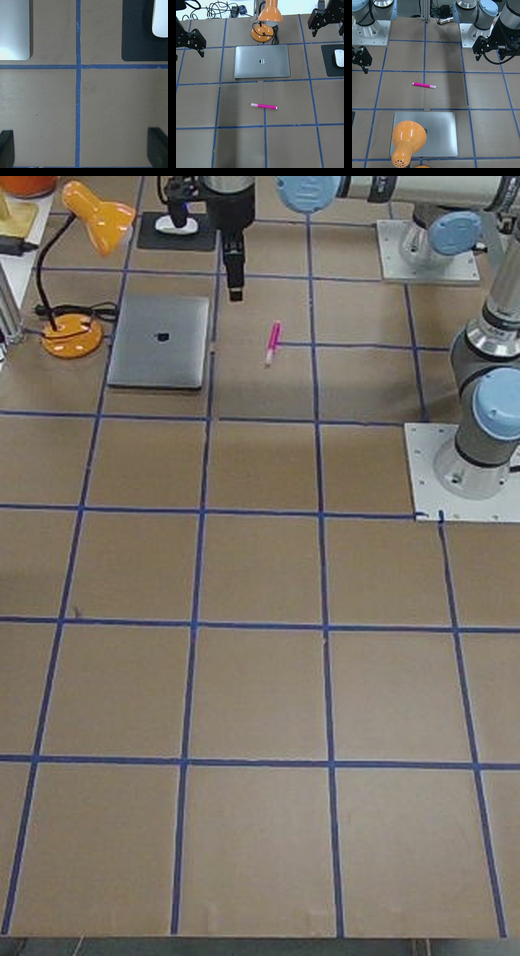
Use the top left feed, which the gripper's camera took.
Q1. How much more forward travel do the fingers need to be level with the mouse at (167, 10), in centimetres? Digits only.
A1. 29.4

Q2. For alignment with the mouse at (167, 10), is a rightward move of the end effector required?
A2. yes

